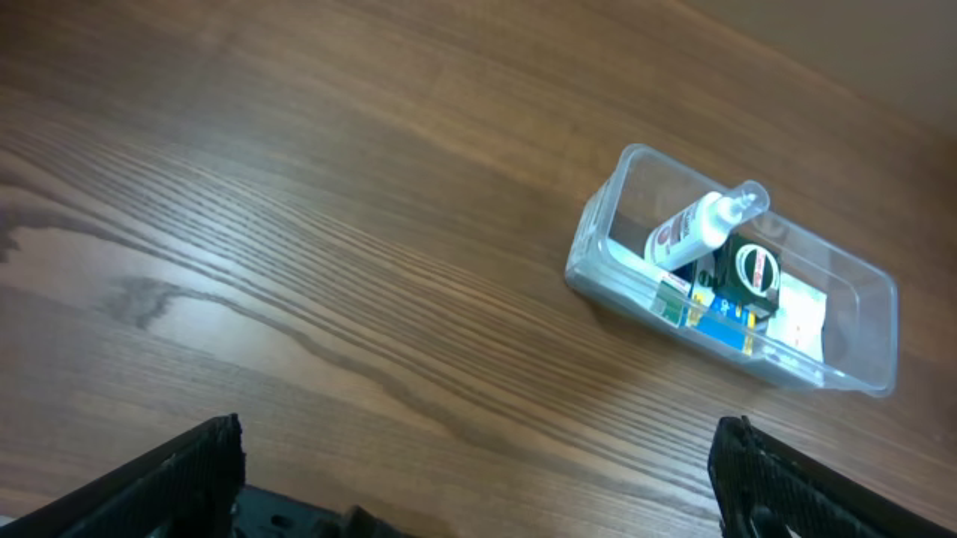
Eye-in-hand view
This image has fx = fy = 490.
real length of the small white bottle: 13 centimeters.
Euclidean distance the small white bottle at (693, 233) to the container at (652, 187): 7 centimeters.
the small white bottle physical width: 5 centimeters.
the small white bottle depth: 45 centimeters.
